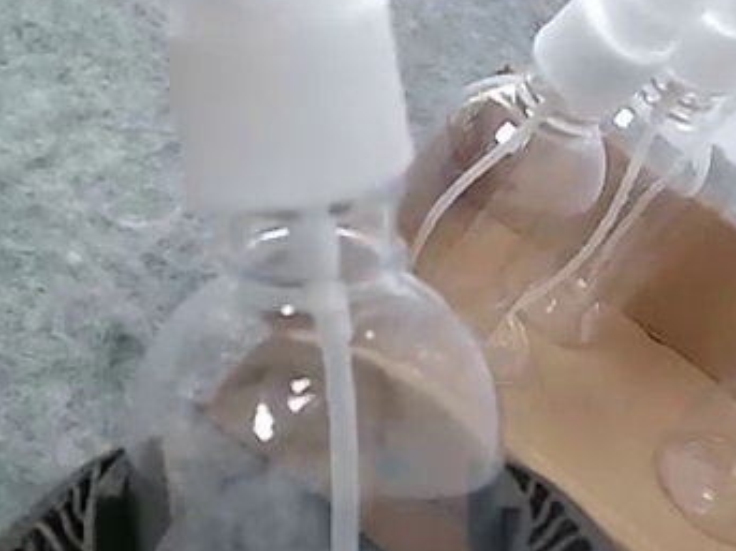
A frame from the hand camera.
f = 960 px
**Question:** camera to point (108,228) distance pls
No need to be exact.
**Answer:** 262mm

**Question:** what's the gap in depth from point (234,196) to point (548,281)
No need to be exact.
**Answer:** 197mm

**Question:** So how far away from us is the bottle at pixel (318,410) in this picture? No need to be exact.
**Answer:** 108mm

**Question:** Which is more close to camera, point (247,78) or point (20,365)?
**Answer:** point (247,78)

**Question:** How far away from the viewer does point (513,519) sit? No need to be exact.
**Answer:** 118mm

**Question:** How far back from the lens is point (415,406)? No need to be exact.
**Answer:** 112mm

